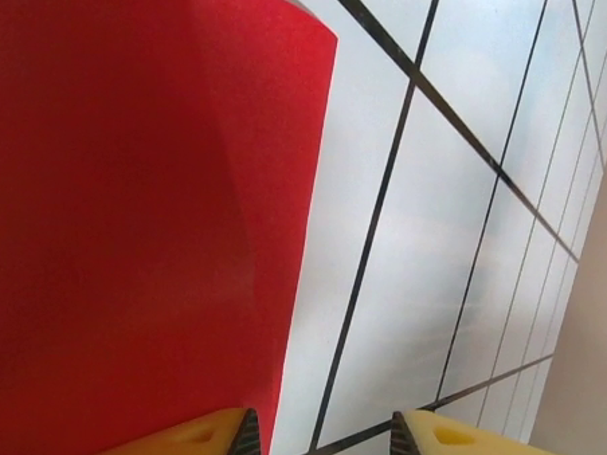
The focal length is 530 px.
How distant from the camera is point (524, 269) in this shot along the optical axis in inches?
12.20

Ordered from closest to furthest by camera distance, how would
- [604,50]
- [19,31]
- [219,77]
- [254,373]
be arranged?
[19,31], [219,77], [254,373], [604,50]

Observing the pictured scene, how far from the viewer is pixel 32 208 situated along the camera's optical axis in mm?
61

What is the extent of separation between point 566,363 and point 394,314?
20.94 inches

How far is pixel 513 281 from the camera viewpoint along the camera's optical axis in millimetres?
291

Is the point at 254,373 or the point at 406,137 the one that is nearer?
the point at 254,373

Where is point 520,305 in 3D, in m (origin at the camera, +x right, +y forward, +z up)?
(0.134, 0.323, -0.048)

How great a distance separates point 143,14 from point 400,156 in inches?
3.29

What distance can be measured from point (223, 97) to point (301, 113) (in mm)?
20

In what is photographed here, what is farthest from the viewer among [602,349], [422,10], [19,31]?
[602,349]

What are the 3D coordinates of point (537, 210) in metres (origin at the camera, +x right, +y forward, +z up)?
(0.134, 0.301, 0.010)

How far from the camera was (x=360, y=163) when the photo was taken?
12.1cm

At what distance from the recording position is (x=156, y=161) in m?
0.074

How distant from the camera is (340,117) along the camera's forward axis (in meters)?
0.110

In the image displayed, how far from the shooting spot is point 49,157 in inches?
2.42

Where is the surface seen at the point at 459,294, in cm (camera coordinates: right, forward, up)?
(6.2, 20.9, -2.7)

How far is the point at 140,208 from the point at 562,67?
265mm

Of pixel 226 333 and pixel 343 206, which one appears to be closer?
pixel 226 333

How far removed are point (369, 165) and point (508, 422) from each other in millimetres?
344

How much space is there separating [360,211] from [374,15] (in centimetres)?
4.3

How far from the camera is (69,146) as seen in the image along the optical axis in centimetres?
6.3

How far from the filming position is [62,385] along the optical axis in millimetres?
69

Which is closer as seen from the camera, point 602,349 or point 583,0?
point 583,0
